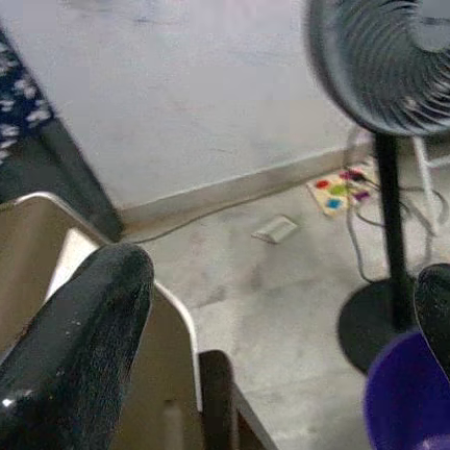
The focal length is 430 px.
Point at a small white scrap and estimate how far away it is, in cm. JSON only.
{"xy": [280, 228], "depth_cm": 129.6}
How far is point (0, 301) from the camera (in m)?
0.25
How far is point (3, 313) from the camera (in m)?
0.24
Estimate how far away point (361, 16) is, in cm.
45.0
